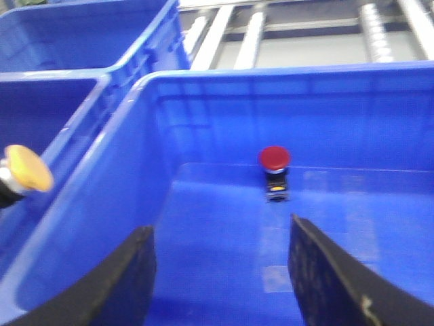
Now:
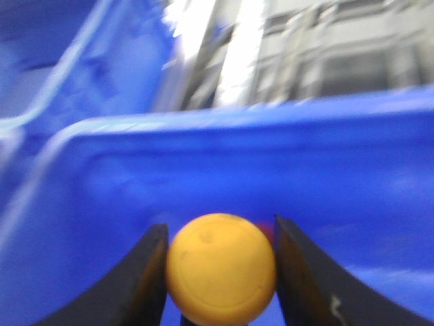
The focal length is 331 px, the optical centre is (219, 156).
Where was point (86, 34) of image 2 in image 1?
[148, 33]
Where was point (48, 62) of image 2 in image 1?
[85, 63]
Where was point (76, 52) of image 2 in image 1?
[143, 41]
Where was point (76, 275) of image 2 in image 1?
[137, 174]
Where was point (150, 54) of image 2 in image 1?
[176, 65]
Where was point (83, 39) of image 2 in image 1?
[147, 35]
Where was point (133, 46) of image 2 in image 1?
[168, 55]
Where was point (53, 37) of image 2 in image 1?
[98, 43]
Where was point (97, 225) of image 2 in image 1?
[150, 149]
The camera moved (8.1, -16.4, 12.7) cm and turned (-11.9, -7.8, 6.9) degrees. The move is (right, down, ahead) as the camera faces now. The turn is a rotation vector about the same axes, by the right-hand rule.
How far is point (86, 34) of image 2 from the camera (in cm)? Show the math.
Match in image 1: (148, 33)
Lens distortion: small
Corrected for the turn = (148, 33) rotated by (11.9, 7.8, -6.9) degrees = (170, -41)
Shift in x = 170 - 86 = 84 px
Pixels from centre = 170 - 219 = -49 px
Depth = (focal length × move right - pixels from centre × move ahead) / shift = (331 × 8.1 - (-49) × 12.7) / 84 = (2681.1 - (-622.3)) / 84 = 3303.4 / 84 = 39.3 cm
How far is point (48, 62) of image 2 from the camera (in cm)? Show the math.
Match in image 1: (85, 63)
Lens distortion: small
Corrected for the turn = (85, 63) rotated by (11.9, 7.8, -6.9) degrees = (112, 5)
Shift in x = 112 - 48 = 64 px
Pixels from centre = 112 - 219 = -107 px
Depth = (focal length × move right - pixels from centre × move ahead) / shift = (331 × 8.1 - (-107) × 12.7) / 64 = (2681.1 - (-1358.9)) / 64 = 4040 / 64 = 63.1 cm
